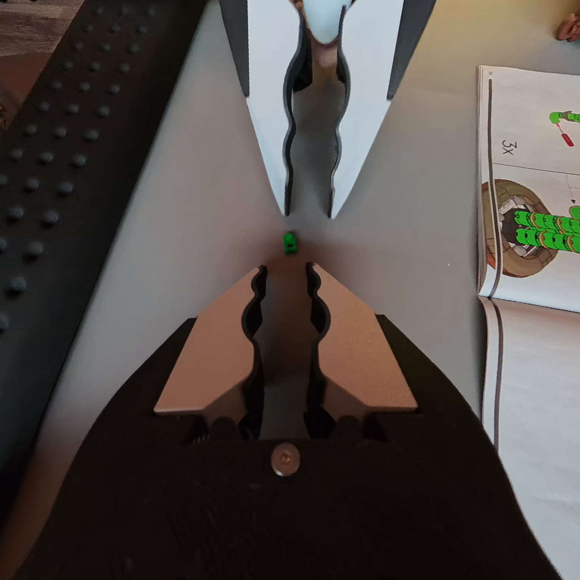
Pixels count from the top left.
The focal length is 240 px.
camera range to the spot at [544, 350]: 13.2 cm
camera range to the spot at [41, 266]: 13.9 cm
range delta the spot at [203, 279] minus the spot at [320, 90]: -4.2 cm
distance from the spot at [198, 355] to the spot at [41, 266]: 13.2 cm
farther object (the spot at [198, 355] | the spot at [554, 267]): the spot at [554, 267]
